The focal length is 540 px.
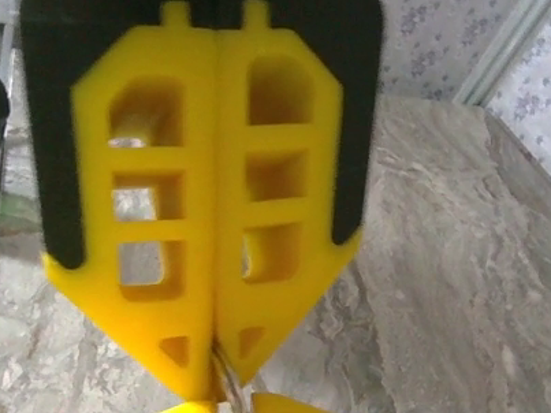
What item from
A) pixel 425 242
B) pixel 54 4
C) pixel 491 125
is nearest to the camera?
pixel 54 4

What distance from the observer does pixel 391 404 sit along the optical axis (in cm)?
43.3

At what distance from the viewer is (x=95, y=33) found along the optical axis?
2.70 inches

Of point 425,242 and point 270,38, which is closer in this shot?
point 270,38

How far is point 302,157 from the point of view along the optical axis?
0.276ft

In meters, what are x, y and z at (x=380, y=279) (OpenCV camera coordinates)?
(0.102, 0.072, 0.531)

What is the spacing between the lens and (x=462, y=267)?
587 millimetres

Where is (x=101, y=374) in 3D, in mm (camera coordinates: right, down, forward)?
(-124, 119, 368)

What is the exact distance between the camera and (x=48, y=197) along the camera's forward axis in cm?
7.1

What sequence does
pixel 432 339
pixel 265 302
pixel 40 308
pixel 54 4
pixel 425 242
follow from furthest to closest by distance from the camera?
pixel 425 242 → pixel 432 339 → pixel 40 308 → pixel 265 302 → pixel 54 4

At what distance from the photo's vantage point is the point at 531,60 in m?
0.86

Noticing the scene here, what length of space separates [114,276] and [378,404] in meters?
0.40

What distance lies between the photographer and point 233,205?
0.265 ft

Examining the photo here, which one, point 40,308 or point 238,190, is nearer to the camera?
point 238,190

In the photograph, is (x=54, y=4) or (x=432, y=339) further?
(x=432, y=339)

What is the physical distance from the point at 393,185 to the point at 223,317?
0.59 metres

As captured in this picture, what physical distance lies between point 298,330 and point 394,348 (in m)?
0.09

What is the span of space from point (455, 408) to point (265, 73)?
0.44 m

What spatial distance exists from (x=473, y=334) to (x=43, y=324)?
388 millimetres

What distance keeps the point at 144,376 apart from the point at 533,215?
1.808ft

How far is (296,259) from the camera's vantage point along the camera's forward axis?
0.291 feet

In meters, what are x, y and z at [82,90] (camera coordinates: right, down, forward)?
(-0.026, -0.015, 0.069)

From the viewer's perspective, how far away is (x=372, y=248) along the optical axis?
56.0 centimetres
